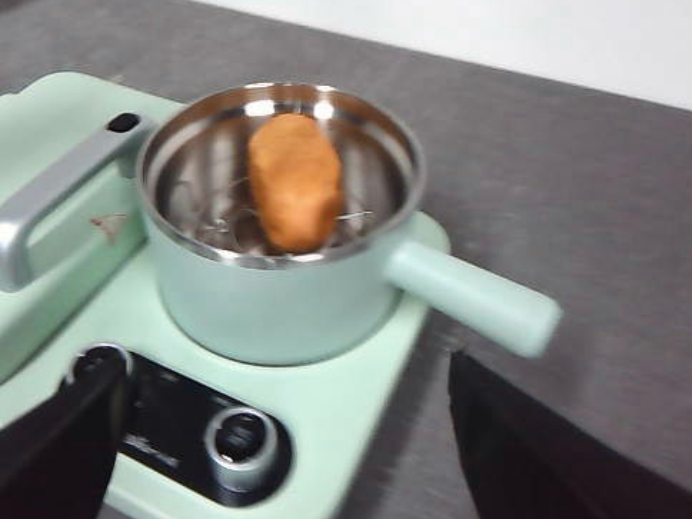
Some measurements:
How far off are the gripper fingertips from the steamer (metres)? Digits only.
0.178
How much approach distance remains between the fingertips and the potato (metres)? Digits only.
0.227
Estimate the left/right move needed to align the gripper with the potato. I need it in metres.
0.005 to the right
